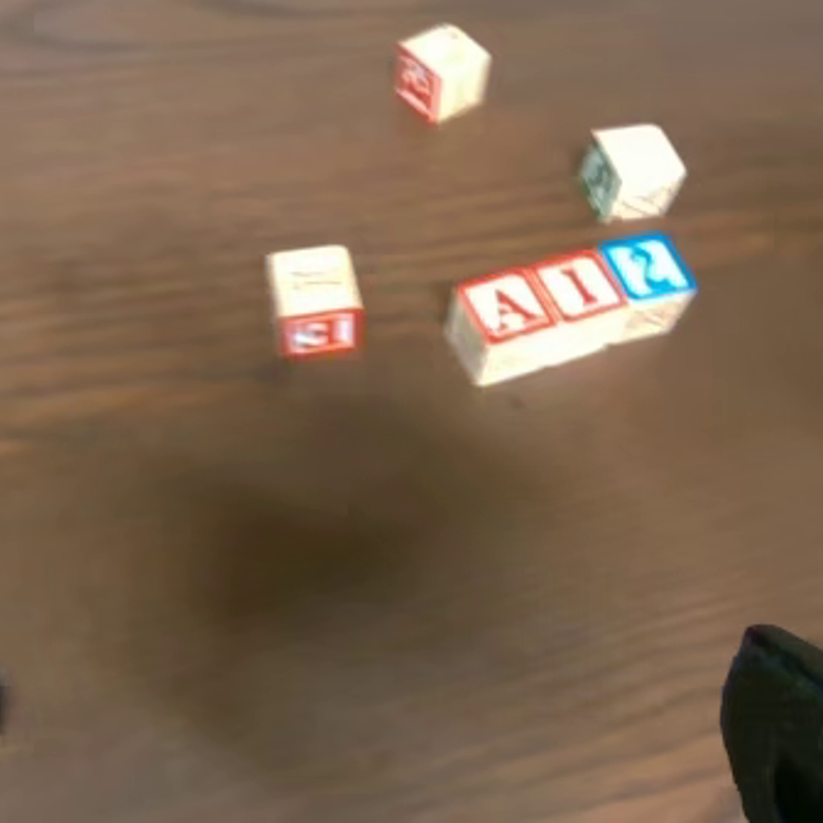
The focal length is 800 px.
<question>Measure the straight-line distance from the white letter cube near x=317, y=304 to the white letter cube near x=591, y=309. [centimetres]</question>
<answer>10.3 cm</answer>
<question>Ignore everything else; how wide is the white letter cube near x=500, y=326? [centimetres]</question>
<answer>4.0 cm</answer>
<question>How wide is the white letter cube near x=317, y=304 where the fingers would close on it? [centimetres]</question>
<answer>3.3 cm</answer>
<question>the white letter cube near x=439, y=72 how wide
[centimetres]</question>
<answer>4.4 cm</answer>
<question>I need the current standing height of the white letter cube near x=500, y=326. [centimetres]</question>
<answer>3.0 cm</answer>
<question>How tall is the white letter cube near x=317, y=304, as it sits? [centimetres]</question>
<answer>3.1 cm</answer>
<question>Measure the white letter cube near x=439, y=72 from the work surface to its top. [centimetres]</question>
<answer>3.1 cm</answer>
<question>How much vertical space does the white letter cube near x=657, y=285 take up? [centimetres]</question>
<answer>3.1 cm</answer>
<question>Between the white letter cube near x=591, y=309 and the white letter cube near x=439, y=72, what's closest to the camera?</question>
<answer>the white letter cube near x=591, y=309</answer>
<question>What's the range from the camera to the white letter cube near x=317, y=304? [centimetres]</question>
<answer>29.5 cm</answer>
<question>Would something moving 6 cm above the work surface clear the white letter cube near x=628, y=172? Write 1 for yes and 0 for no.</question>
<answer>1</answer>
